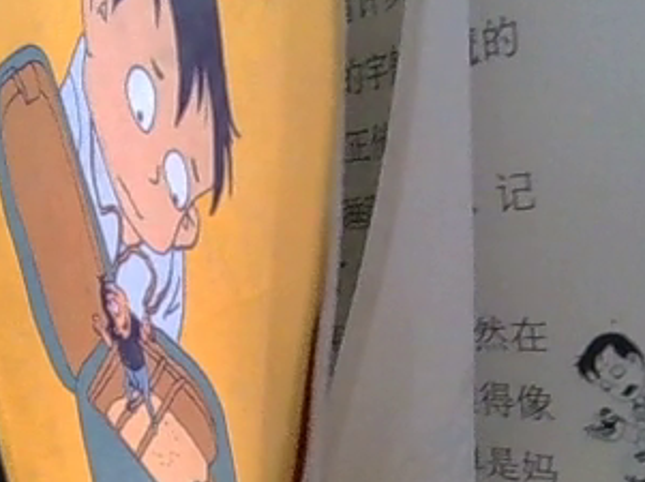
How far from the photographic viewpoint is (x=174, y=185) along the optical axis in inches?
3.95

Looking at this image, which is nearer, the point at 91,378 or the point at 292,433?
the point at 292,433

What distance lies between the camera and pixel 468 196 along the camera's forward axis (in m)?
0.10

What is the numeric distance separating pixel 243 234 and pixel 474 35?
0.126ft

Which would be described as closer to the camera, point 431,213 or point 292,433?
point 292,433

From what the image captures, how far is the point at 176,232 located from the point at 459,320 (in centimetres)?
3.6

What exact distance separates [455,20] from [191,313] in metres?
0.05

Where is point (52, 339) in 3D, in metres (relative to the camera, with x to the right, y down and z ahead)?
(-0.045, 0.016, 0.137)

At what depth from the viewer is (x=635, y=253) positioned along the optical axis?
0.10m

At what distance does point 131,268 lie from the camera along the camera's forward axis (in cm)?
11.2

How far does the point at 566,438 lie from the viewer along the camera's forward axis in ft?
0.35

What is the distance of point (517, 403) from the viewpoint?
110 mm

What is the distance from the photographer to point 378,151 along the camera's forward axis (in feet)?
0.35

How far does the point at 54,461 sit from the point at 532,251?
0.303 ft

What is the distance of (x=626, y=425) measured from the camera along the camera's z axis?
3.98 inches

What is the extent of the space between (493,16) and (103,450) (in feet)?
0.28

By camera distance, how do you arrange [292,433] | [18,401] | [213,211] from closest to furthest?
[292,433] → [213,211] → [18,401]

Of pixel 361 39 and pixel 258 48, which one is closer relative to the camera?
pixel 258 48

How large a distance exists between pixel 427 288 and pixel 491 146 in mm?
20

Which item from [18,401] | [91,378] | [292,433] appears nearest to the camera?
[292,433]

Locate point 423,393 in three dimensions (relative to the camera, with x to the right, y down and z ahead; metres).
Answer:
(0.012, 0.018, 0.101)

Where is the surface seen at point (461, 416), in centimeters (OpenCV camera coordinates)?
(1.7, 2.2, 10.4)

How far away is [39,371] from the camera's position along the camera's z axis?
14.3cm
